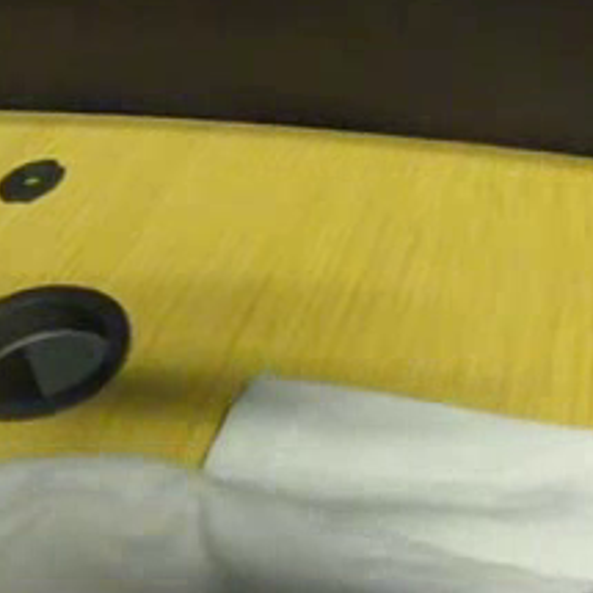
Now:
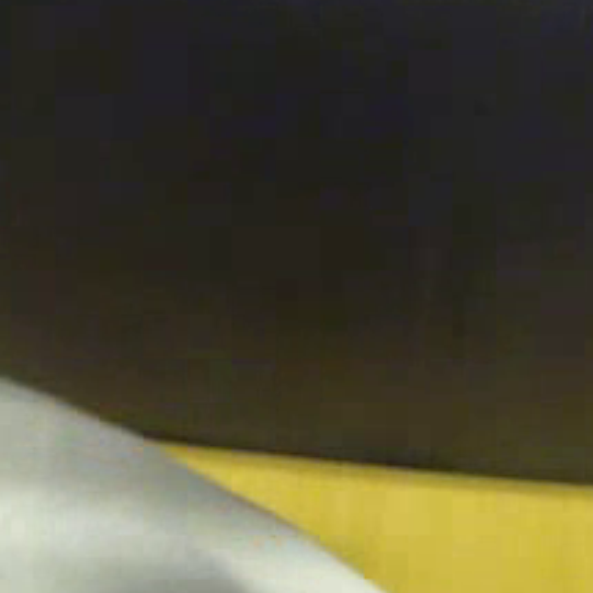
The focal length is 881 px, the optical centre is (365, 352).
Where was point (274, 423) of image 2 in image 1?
[555, 77]
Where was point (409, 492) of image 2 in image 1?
out of view
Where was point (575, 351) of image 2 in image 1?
out of view
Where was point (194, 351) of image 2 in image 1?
out of view
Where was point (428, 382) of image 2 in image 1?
out of view
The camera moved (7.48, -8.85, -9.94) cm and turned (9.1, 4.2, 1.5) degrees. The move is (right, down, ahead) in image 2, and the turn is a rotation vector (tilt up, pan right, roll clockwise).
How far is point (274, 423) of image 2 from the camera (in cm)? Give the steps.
Match in image 1: (555, 77)
Lens distortion: too large to triangulate
Depth ≈ 36.7 cm
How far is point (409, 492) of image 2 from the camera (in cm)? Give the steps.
Match in image 1: out of view, so can't triangulate
Depth ≈ 39.6 cm
